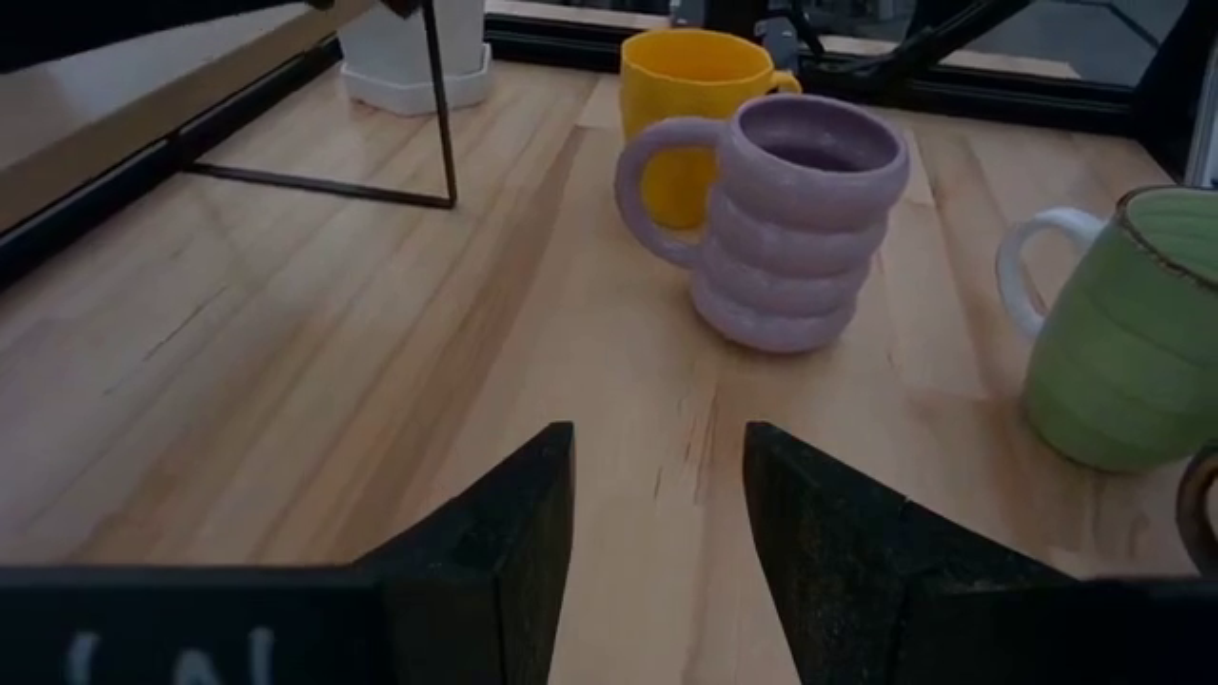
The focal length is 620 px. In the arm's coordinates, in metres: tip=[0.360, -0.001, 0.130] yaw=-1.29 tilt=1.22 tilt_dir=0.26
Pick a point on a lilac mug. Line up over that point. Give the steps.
Lilac mug: at (790, 219)
Going straight down, the gripper lands: below the image
Gap right in the image ≈ 0.067 m
Gap up in the image ≈ 0.163 m
Image right, in the arm's axes = (cos(yaw), sin(yaw)) = (cos(-1.29), sin(-1.29)) = (0.277, -0.961)
Image up, in the arm's axes = (-sin(yaw), cos(yaw)) = (0.961, 0.277)
Move = gap right × image right + gap up × image up = 0.067 × (0.277, -0.961) + 0.163 × (0.961, 0.277) = (0.175, -0.019) m
Target = tip + move = (0.360, -0.001) + (0.175, -0.019) = (0.535, -0.020) m
Length of the move = √(0.175² + (-0.019)²) = 0.176 m
Lined up before the move (within 0.02 m)? 0.176 ≥ 0.02, so no
